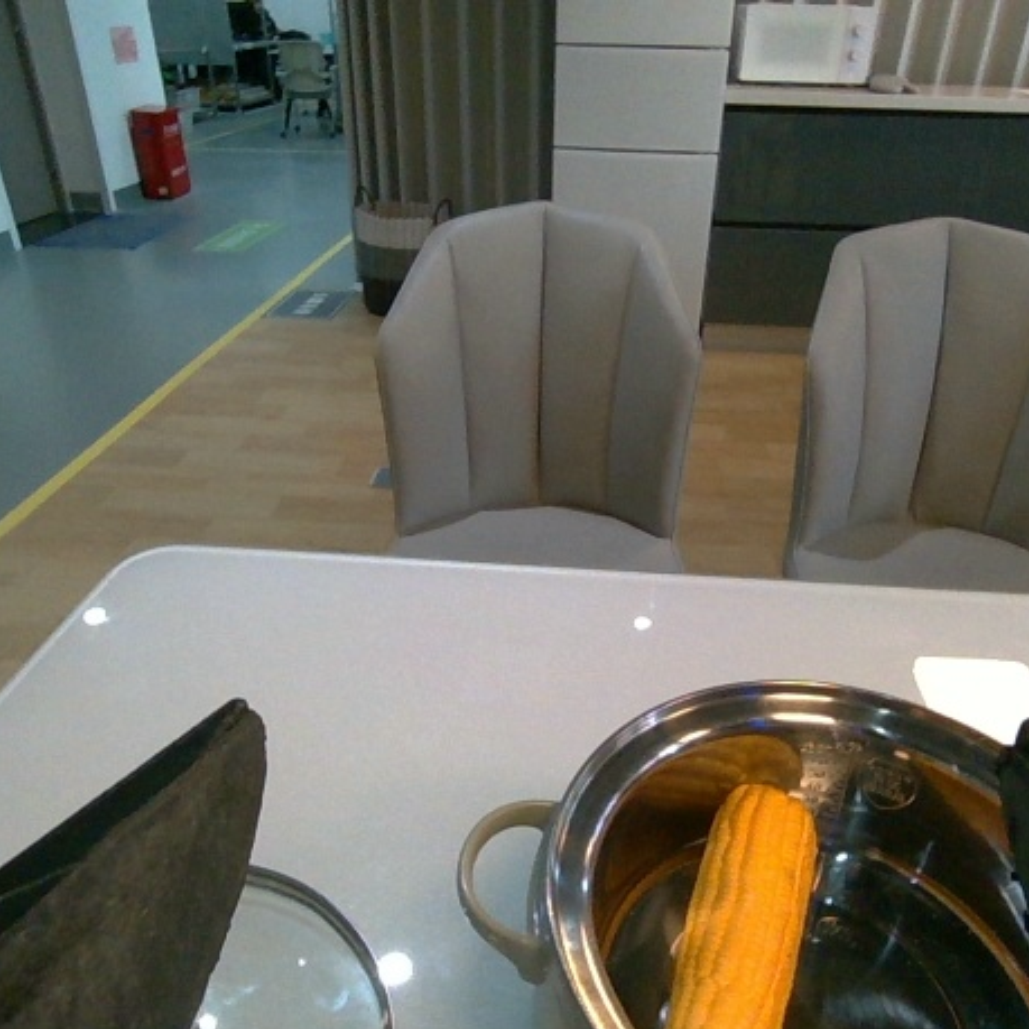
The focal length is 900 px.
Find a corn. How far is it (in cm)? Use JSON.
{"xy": [736, 965], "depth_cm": 34.0}
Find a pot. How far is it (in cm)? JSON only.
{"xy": [924, 976], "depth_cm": 40.9}
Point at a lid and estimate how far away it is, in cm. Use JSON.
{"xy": [297, 998], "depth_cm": 44.4}
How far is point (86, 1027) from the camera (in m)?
0.07
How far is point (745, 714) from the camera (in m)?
0.43
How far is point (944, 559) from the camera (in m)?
1.39
